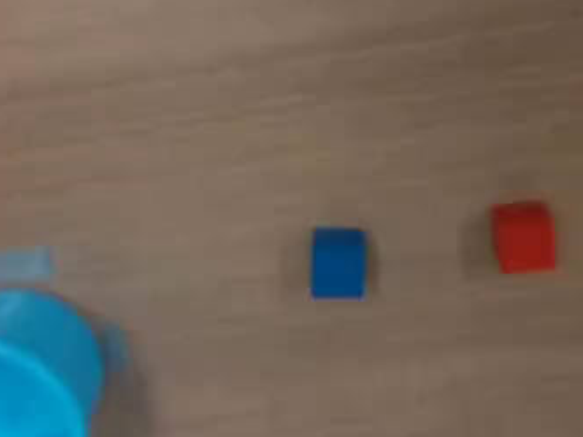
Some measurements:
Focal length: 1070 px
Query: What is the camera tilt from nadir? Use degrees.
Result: 19
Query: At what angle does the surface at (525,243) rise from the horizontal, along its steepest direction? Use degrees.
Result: 4
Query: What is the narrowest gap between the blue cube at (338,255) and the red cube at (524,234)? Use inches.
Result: 2.3
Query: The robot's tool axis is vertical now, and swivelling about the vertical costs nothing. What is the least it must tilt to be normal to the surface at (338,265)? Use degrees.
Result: 18
